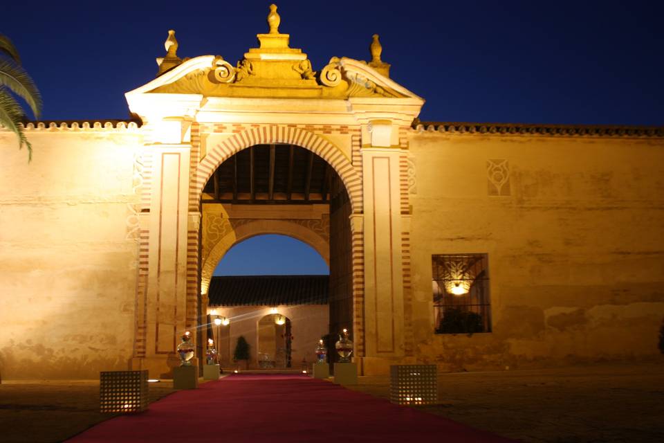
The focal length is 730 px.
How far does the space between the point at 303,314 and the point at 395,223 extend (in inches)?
697

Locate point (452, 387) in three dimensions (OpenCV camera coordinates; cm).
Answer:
(168, 231, 1020)

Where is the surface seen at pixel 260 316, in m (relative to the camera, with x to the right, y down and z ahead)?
(-3.12, 4.14, 31.84)

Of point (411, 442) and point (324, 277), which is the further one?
point (324, 277)

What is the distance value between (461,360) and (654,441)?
9.77 m

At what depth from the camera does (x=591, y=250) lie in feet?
49.5

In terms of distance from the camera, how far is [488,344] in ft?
47.7

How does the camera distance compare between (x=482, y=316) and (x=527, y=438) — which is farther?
(x=482, y=316)

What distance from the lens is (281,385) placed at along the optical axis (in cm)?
1241

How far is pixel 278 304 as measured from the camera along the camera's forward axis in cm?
3178

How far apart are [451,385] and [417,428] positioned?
202 inches

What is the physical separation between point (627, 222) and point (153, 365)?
10004 mm

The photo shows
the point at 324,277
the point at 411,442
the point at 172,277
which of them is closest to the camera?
the point at 411,442

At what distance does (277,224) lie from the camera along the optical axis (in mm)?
20094

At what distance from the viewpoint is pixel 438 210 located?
14.8 meters

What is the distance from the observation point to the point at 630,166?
15539 millimetres

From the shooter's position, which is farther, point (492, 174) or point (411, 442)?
point (492, 174)

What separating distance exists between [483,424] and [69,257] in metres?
10.6

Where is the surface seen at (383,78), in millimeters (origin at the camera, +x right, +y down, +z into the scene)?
(1026, -2843, 14547)

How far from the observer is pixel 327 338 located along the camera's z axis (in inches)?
701

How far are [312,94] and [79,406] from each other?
8678mm

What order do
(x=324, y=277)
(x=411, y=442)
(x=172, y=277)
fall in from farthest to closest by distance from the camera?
(x=324, y=277) → (x=172, y=277) → (x=411, y=442)

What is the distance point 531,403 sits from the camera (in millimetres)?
7430
